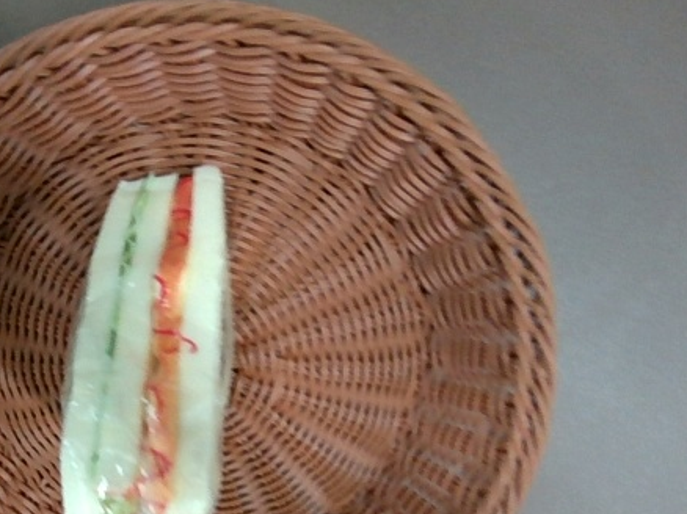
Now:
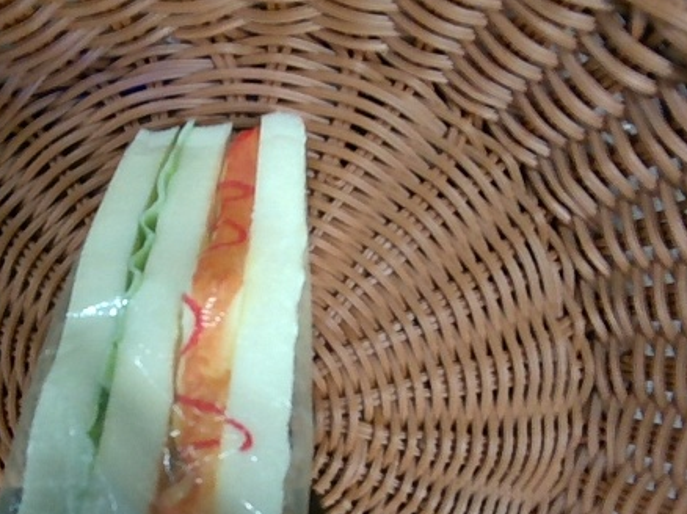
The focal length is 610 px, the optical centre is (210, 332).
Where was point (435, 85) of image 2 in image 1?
[304, 139]
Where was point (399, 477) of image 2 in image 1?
[306, 393]
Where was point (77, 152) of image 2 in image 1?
[81, 197]
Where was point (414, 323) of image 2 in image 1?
[306, 290]
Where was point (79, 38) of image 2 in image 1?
[79, 127]
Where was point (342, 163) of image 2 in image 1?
[249, 192]
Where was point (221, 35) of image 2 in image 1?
[168, 118]
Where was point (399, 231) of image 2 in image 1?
[289, 232]
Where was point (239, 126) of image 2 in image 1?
[182, 173]
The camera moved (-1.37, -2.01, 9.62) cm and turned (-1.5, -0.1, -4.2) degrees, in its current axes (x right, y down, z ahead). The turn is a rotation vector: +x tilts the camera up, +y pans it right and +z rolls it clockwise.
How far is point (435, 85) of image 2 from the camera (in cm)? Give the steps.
Match in image 1: (304, 139)
Lens distortion: small
Without the rotation = (304, 139) rotated by (1.5, 0.1, 4.2) degrees = (320, 129)
Parallax in x = 320 - 435 = -115 px
Pixels from centre = 320 - 210 = 110 px
Depth = (focal length × move right - pixels from centre × move ahead) / parallax = (610 × (-1.37) - 110 × 9.62) / (-115) = (-835.7 - 1058.2) / (-115) = -1893.9 / (-115) = 16.5 cm
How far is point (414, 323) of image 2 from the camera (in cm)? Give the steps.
Match in image 1: (306, 290)
Lens distortion: small
Without the rotation = (306, 290) rotated by (1.5, 0.1, 4.2) degrees = (311, 281)
Parallax in x = 311 - 414 = -103 px
Pixels from centre = 311 - 210 = 101 px
Depth = (focal length × move right - pixels from centre × move ahead) / parallax = (610 × (-1.37) - 101 × 9.62) / (-103) = (-835.7 - 971.62) / (-103) = -1807.32 / (-103) = 17.5 cm
